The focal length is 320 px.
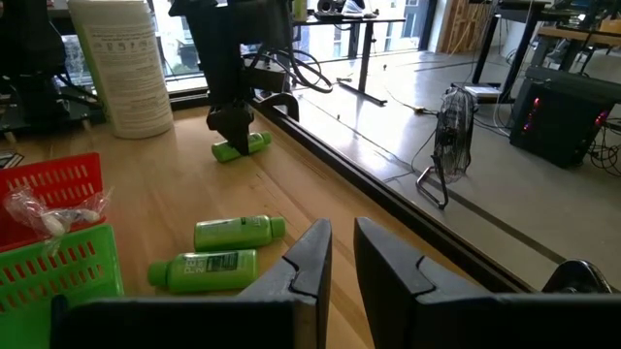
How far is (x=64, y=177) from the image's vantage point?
0.379m

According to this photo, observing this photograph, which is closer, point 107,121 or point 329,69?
point 107,121

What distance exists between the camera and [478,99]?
3124 millimetres

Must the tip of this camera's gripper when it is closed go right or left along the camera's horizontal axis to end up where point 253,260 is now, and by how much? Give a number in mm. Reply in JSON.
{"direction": "left", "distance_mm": 71}

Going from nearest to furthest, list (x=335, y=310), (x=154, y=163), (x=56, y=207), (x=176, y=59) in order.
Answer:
(x=335, y=310) → (x=56, y=207) → (x=154, y=163) → (x=176, y=59)

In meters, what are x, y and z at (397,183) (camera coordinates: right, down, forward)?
(0.504, 0.058, 1.975)

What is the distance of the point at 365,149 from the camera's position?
235.3 centimetres

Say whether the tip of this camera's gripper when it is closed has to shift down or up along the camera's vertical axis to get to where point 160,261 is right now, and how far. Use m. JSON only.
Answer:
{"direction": "down", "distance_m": 0.064}

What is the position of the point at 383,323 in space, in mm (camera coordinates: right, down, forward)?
(16, 36, 76)

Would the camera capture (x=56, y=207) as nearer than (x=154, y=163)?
Yes

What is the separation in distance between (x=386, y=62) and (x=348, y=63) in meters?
0.616

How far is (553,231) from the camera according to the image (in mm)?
1658

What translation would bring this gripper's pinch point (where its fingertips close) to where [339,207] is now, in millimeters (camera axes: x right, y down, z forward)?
(18, 25, 304)

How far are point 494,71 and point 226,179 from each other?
13.693 ft

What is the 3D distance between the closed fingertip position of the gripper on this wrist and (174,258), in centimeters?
24.8

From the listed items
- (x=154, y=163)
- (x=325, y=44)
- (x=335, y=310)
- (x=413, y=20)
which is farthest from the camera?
(x=413, y=20)

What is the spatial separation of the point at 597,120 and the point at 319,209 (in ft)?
8.289

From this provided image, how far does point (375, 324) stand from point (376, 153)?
2266mm

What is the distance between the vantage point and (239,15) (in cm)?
37.4

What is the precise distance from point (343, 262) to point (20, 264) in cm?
28.5

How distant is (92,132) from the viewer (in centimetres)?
56.2

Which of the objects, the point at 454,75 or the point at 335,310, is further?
the point at 454,75

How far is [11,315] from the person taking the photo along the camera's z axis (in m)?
0.262

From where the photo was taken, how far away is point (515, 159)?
2.323 meters

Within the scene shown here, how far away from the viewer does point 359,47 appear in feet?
13.196

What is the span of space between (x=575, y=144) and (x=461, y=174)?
95.2cm

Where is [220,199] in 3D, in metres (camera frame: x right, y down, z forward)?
(-0.128, 0.033, 0.417)
